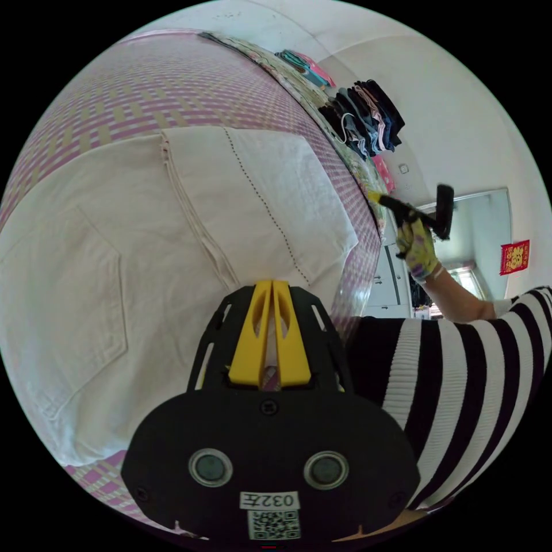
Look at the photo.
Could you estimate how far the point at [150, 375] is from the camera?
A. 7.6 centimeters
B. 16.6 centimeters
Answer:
A. 7.6 centimeters
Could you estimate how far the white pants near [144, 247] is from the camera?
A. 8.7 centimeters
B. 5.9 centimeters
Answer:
A. 8.7 centimeters
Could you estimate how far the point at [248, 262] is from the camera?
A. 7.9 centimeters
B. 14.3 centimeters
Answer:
B. 14.3 centimeters
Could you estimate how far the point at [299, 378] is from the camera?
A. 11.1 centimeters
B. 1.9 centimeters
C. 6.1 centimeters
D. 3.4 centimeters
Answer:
C. 6.1 centimeters
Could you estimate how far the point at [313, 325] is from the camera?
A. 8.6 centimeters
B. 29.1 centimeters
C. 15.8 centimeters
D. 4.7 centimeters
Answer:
A. 8.6 centimeters
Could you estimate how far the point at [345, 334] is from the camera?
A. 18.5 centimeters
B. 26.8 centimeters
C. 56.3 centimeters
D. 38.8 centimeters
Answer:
B. 26.8 centimeters
